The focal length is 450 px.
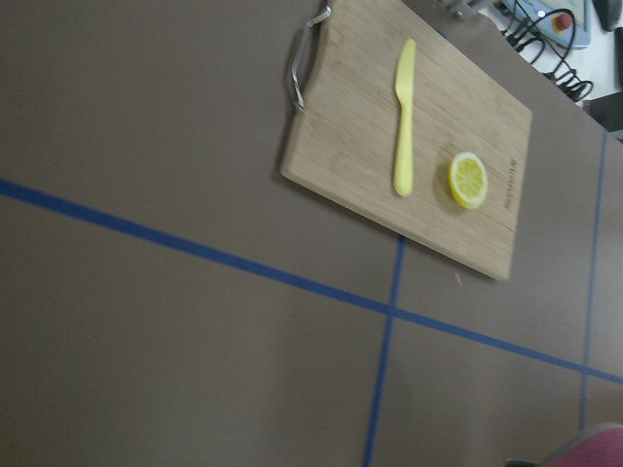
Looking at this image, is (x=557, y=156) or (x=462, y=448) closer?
(x=462, y=448)

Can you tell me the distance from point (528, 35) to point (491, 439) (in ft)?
2.152

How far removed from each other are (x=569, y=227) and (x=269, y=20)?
0.530 metres

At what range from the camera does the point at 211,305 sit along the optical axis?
37.7 cm

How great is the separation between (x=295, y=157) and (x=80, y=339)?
0.748 ft

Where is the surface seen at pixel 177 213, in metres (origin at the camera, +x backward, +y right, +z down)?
(-0.366, -0.108, -0.018)

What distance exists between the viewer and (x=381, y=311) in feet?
1.551

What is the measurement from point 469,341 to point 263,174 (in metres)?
0.324

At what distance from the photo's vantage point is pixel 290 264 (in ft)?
1.374

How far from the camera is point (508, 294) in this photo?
0.588 m

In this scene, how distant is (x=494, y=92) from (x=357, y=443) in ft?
1.467

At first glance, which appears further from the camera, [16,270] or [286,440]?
[286,440]

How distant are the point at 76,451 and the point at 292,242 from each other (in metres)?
0.232

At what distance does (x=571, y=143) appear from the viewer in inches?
27.25

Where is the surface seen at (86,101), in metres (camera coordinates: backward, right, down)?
(-0.334, -0.167, -0.100)

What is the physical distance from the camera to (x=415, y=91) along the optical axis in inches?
19.59

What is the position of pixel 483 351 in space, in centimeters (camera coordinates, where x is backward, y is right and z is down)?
(-55.4, 21.0, 14.2)

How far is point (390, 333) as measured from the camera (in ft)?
1.569

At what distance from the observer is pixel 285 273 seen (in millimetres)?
416

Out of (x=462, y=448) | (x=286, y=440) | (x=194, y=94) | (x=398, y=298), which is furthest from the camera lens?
(x=462, y=448)

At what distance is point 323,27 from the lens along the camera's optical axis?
1.459 feet

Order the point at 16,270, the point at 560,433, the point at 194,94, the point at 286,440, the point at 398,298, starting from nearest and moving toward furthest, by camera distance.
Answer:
the point at 16,270, the point at 194,94, the point at 286,440, the point at 398,298, the point at 560,433

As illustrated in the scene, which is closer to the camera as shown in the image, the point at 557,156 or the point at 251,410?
the point at 251,410
